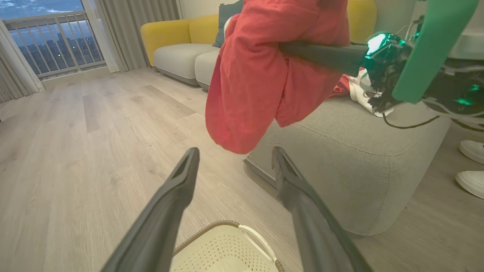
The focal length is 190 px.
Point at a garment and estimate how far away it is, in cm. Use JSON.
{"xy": [269, 86], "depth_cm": 20.0}
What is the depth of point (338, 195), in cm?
43.3
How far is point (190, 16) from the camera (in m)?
3.335
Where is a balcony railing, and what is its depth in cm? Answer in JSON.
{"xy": [54, 39], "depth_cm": 271.6}
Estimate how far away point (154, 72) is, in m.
2.913
